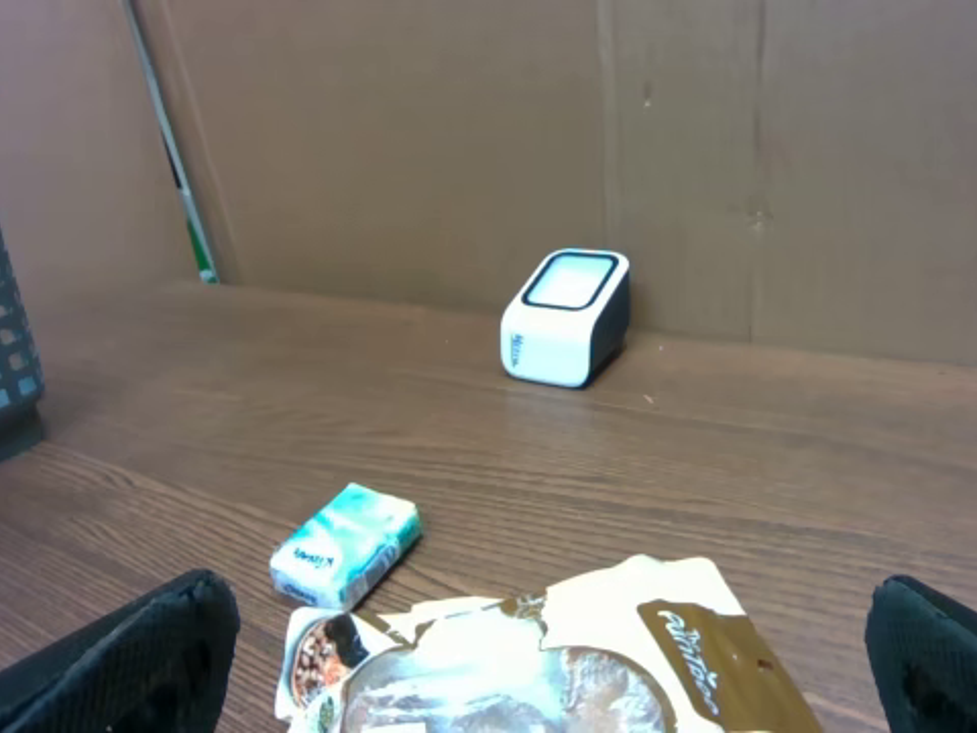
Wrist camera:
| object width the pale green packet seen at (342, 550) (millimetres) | 77 |
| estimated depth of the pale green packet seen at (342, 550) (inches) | 14 |
